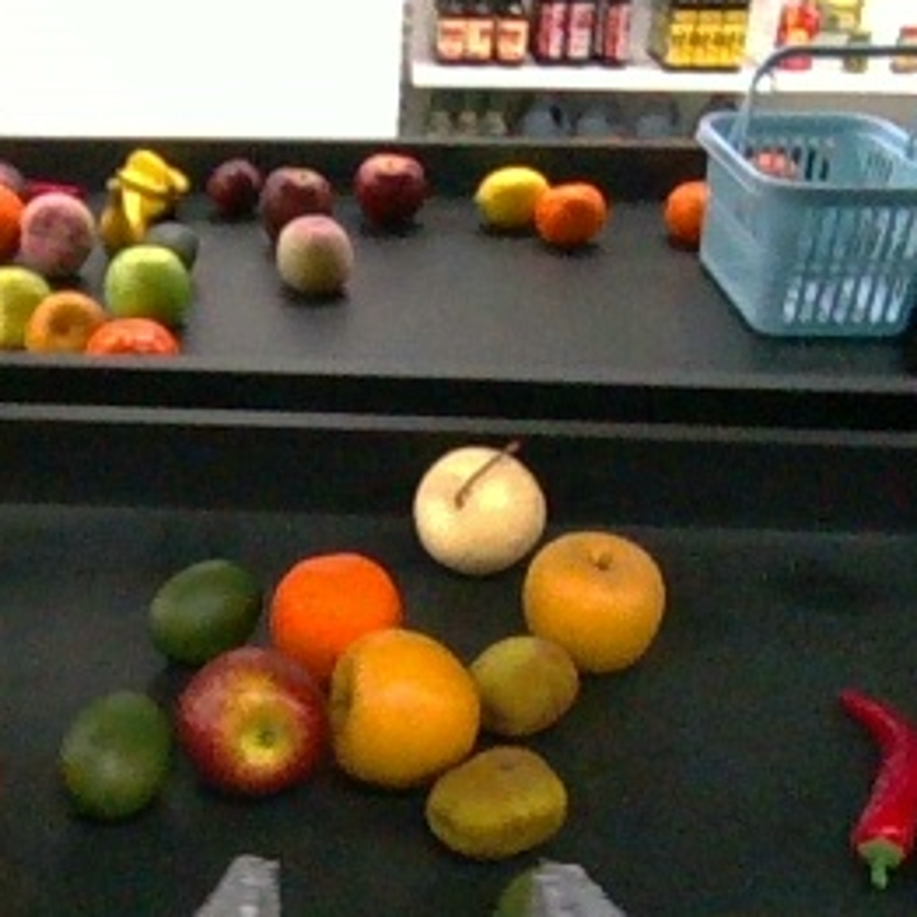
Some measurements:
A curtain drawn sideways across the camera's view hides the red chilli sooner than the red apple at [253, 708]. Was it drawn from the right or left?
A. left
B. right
B
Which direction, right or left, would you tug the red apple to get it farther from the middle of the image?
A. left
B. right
A
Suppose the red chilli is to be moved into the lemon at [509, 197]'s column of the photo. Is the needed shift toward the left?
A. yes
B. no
A
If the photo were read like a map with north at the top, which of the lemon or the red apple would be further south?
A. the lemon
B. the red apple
B
